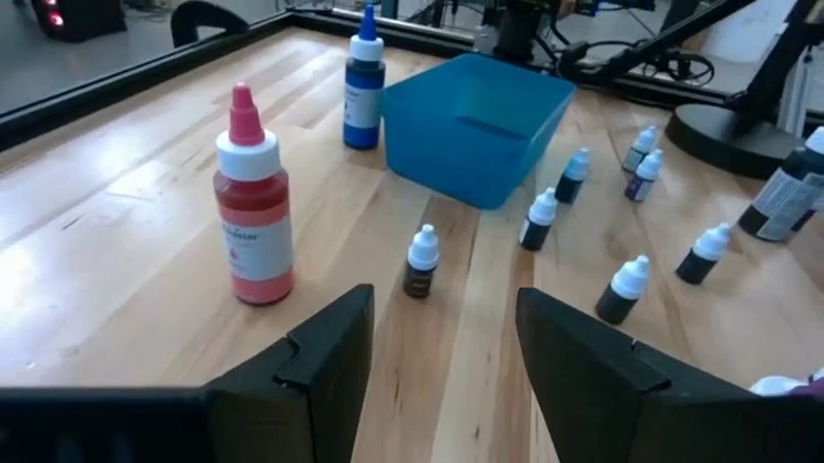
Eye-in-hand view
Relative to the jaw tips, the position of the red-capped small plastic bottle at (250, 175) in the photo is higher.
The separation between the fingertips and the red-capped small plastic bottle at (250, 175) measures 12.2 centimetres.
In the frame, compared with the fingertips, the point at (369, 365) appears lower.
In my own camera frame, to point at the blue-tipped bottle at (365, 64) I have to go up.
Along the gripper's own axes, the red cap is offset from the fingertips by 8.3 centimetres left, 4.2 centimetres up and 8.7 centimetres forward.
